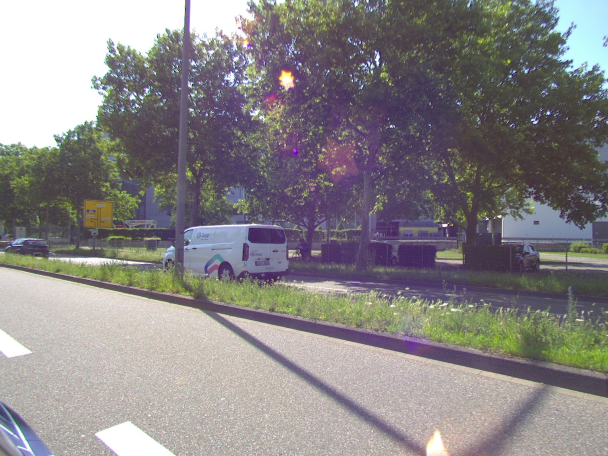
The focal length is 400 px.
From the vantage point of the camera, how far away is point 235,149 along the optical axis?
1034 inches

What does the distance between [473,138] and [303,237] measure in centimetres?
773

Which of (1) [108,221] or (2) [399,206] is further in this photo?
(1) [108,221]

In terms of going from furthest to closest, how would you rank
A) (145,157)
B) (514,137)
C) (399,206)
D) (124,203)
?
(124,203) > (399,206) > (145,157) > (514,137)

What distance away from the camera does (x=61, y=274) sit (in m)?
14.7

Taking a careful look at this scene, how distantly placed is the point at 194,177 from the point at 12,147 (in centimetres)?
4963

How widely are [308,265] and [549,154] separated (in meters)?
16.0

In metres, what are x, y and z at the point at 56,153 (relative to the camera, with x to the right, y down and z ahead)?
(-25.75, -7.50, 43.04)

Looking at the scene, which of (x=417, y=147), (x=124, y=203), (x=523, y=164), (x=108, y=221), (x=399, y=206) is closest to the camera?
(x=523, y=164)

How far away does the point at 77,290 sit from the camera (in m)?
11.3

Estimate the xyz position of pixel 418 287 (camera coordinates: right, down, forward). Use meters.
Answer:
(3.89, 1.96, 13.23)

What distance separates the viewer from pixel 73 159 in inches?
1692

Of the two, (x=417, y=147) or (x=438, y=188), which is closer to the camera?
(x=438, y=188)

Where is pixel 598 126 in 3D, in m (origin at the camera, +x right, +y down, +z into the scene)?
(15.43, -5.17, 19.82)

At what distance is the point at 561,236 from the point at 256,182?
181 ft

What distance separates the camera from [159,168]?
902 inches

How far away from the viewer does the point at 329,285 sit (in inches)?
537

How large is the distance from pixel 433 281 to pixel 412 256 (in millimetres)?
10950

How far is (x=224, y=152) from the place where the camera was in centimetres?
2539

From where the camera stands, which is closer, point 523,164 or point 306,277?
point 306,277

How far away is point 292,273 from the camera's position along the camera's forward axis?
11.9m

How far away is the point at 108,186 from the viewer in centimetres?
4939

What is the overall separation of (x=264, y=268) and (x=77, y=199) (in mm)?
38967
